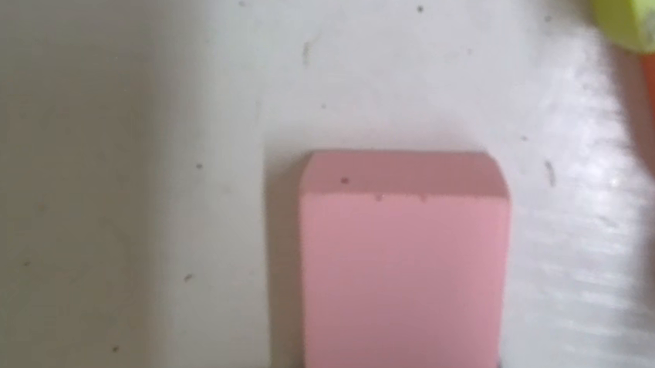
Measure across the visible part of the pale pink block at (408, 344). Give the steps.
True span ≈ 2.8 cm
Edge pixels: (305, 343), (498, 345)
Apparent span = √((498 − 305)² + (345 − 343)²) = 193 px
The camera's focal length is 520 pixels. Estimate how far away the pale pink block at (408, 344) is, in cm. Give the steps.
Distance from the camera = focal length × true span ÷ apparent span = 520 × 2.8 ÷ 193 = 7.5 cm
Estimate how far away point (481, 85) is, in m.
0.079
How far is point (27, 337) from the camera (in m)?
0.094
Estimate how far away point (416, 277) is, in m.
0.073
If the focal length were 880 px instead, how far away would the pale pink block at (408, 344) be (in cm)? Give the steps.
Distance from the camera = focal length × true span ÷ apparent span = 880 × 2.8 ÷ 193 = 12.8 cm
